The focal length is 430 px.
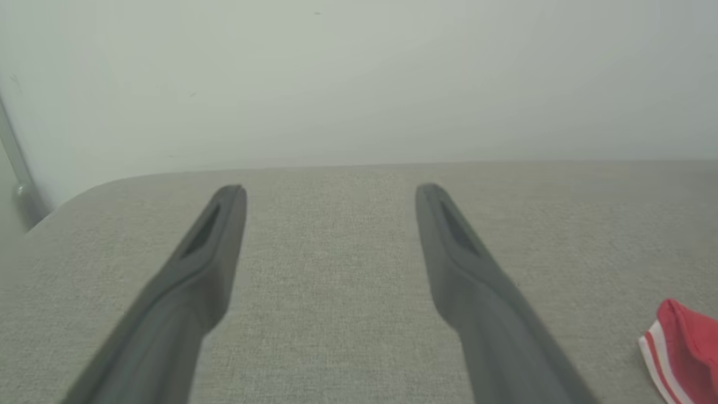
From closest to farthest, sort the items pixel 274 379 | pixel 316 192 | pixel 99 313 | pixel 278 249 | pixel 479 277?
pixel 479 277 → pixel 274 379 → pixel 99 313 → pixel 278 249 → pixel 316 192

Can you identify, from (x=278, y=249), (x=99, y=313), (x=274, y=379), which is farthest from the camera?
(x=278, y=249)

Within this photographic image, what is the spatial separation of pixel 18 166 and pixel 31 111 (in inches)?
4.31

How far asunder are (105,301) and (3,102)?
2.034 ft

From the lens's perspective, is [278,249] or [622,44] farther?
[622,44]

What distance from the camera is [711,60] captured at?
0.651 meters

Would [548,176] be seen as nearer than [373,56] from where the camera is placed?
Yes

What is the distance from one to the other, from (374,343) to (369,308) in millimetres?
30

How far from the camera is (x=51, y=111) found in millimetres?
713

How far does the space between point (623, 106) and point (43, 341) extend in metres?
0.796

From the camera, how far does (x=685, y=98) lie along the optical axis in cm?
68.2

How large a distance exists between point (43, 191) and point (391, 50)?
2.317ft

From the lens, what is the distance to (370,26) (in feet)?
2.068

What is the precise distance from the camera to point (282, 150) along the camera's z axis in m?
0.736

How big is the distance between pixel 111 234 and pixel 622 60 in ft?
2.408

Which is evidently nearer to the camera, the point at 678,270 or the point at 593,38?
the point at 678,270

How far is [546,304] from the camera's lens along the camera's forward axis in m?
0.309

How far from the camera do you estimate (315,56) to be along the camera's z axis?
2.148 ft

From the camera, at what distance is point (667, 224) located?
1.280 ft

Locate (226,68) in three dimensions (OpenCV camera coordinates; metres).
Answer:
(-0.211, -0.213, 0.668)

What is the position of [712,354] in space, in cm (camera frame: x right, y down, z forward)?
(19.2, 8.3, 23.8)

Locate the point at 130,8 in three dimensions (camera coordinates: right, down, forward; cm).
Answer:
(-34.9, -29.6, 62.3)

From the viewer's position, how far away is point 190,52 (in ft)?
2.148
